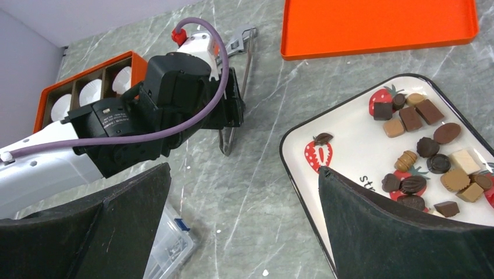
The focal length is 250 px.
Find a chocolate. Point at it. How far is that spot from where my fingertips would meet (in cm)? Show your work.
Where the fingertips would meet: at (241, 170), depth ~ 14.9 cm
Chocolate: at (447, 133), depth ~ 35.9 cm
Forward = object depth - fingertip depth = 35.9 - 14.9 = 21.0 cm
Right of the fingertips ~ 28.6 cm
Down from the fingertips ~ -2.6 cm
Total distance = sqrt(forward**2 + right**2 + down**2) = sqrt(21.0**2 + 28.6**2 + (-2.6)**2) = 35.6 cm
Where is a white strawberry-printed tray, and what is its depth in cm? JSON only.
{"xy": [360, 152], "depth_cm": 40.6}
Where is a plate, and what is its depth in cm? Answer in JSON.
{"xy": [93, 88], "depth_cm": 65.3}
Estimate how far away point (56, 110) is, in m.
0.678
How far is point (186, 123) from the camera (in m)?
0.300
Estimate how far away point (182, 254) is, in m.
0.423
